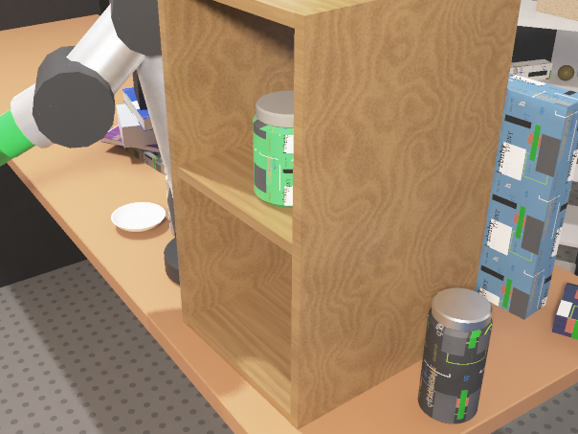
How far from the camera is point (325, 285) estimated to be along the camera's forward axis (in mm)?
790

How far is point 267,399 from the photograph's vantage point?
2.957 ft

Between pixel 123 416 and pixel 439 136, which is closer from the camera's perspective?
pixel 439 136

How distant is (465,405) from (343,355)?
0.146 m

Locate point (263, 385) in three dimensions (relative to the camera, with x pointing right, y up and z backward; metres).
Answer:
(-0.030, -0.202, -0.908)

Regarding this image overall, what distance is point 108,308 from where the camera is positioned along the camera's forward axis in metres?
2.535

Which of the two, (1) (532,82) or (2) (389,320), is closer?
(2) (389,320)

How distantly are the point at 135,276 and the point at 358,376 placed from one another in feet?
1.315

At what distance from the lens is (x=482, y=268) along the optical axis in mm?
1071

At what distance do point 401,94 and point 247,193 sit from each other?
0.208 meters

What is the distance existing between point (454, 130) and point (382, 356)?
0.927 feet

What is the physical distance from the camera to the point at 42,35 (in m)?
2.221

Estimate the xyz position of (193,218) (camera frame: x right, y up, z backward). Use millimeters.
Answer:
(-121, -2, -957)

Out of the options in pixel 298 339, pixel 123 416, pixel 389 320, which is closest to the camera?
pixel 298 339

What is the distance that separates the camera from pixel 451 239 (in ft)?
2.962

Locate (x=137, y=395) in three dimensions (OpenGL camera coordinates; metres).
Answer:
(-0.440, -0.517, -2.173)

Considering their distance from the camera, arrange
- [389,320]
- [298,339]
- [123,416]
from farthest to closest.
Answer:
[123,416] → [389,320] → [298,339]

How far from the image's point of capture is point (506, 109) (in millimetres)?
956

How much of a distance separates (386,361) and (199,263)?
271 millimetres

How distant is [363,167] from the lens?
752 mm

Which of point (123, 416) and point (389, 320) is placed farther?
point (123, 416)

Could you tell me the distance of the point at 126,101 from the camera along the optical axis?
1.518m

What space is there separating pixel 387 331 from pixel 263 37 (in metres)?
0.379
